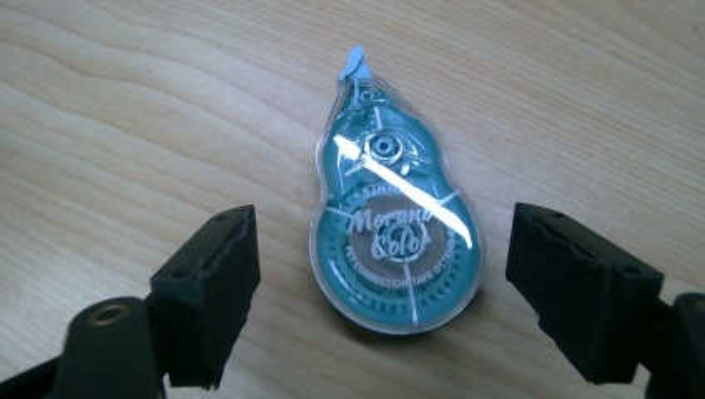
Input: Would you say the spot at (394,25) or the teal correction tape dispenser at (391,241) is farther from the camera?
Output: the spot at (394,25)
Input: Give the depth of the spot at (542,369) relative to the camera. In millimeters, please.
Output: 108 mm
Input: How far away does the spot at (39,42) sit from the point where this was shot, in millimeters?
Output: 139 mm
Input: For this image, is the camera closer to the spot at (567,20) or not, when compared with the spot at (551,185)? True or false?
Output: false
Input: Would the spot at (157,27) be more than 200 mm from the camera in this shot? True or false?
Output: false
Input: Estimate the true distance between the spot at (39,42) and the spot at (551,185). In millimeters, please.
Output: 199 mm
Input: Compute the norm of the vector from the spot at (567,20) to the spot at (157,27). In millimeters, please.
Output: 166 mm
